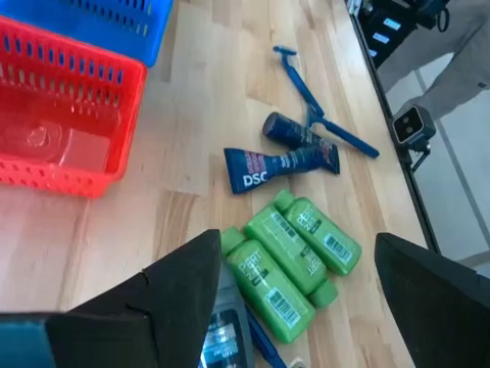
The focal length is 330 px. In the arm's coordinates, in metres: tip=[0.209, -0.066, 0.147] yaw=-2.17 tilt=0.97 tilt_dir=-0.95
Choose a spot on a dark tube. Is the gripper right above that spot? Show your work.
Dark tube: at (283, 163)
Going straight down, the gripper lands at: (185, 317)
Offset right in the picture: about 0.065 m
Offset up in the picture: about 0.133 m
Picture right, in the arm's axes = (cos(yaw), sin(yaw)) = (cos(-2.17), sin(-2.17)) = (-0.564, -0.826)
Picture up, in the arm's axes = (-sin(yaw), cos(yaw)) = (0.826, -0.564)
Move = offset right * picture right + offset up * picture up = 0.065 * (-0.564, -0.826) + 0.133 * (0.826, -0.564) = (0.073, -0.129) m
Goal = tip + move = (0.209, -0.066) + (0.073, -0.129) = (0.282, -0.195) m
Length of the move = sqrt(0.073^2 + (-0.129)^2) = 0.148 m
Lined up (within 0.02 m)? 0.148 >= 0.02, so no
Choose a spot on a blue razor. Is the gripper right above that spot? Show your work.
Blue razor: at (311, 102)
Going straight down, the gripper lands at: (185, 317)
Offset right in the picture: about 0.111 m
Offset up in the picture: about 0.238 m
Picture right, in the arm's axes = (cos(yaw), sin(yaw)) = (cos(-2.17), sin(-2.17)) = (-0.564, -0.826)
Picture up, in the arm's axes = (-sin(yaw), cos(yaw)) = (0.826, -0.564)
Move = offset right * picture right + offset up * picture up = 0.111 * (-0.564, -0.826) + 0.238 * (0.826, -0.564) = (0.134, -0.226) m
Goal = tip + move = (0.209, -0.066) + (0.134, -0.226) = (0.343, -0.292) m
Length of the move = sqrt(0.134^2 + (-0.226)^2) = 0.263 m
Lined up (within 0.02 m)? 0.263 >= 0.02, so no
